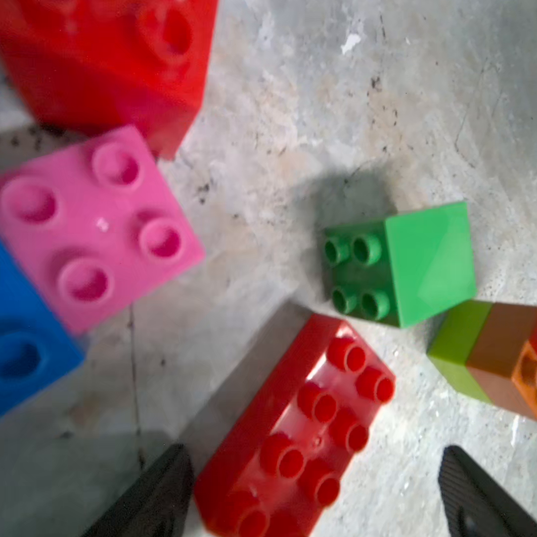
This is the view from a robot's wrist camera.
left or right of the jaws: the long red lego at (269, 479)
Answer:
Left.
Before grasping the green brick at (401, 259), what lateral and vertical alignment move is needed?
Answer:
Right by 2.7 cm / up by 4.4 cm.
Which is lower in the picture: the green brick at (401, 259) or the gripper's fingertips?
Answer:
The gripper's fingertips.
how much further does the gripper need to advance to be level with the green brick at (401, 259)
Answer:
3.0 cm.
